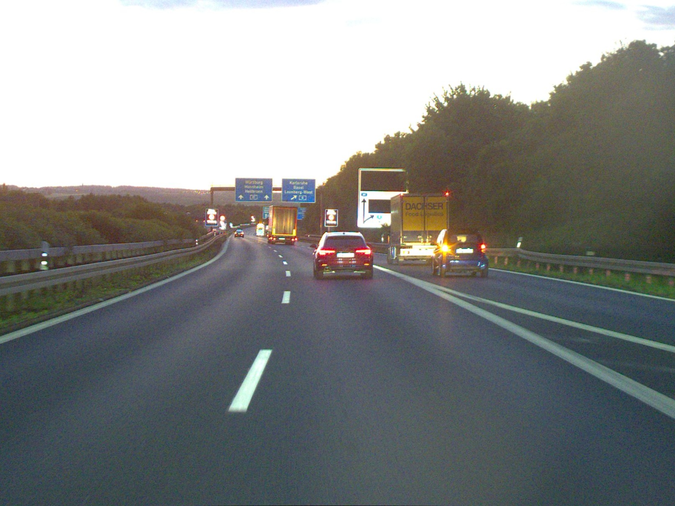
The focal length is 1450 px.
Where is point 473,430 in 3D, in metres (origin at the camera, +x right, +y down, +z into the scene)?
(1.03, 1.34, 11.01)

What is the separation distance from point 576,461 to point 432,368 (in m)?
6.14

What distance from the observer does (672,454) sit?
9.91 metres

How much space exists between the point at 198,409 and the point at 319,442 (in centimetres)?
212

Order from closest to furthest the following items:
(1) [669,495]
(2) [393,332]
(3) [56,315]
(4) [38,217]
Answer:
(1) [669,495]
(2) [393,332]
(3) [56,315]
(4) [38,217]

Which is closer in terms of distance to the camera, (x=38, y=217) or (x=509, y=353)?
(x=509, y=353)

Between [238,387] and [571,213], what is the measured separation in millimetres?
65894

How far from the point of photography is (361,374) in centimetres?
1527

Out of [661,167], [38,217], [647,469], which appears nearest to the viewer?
[647,469]

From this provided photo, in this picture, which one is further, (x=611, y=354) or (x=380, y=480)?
(x=611, y=354)

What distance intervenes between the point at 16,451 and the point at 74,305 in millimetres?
18197

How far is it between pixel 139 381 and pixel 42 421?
3064 mm

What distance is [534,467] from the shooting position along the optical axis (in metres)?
9.35

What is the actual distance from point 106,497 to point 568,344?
38.6 ft

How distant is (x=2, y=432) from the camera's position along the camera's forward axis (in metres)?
10.9

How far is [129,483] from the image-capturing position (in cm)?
876

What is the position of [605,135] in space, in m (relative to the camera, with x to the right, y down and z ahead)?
(14.68, -6.44, 79.54)

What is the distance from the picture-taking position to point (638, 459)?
31.8ft

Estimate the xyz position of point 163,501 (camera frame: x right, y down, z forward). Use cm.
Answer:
(-99, 140, 819)

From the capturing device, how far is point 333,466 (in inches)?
370

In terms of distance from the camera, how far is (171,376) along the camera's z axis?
48.9 ft

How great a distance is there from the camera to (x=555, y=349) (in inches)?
723

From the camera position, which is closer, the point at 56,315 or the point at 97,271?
the point at 56,315
